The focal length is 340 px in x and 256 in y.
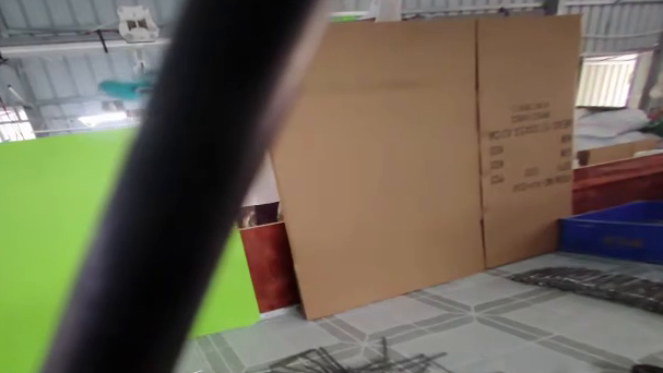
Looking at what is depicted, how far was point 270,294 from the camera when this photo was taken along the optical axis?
0.782m

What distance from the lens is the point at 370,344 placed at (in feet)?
2.169

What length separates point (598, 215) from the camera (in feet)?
4.514

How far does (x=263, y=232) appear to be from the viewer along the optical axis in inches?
30.60

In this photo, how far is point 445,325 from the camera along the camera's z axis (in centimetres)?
76.5

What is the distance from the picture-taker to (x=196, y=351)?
0.597 m

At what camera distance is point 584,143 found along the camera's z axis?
19.660ft
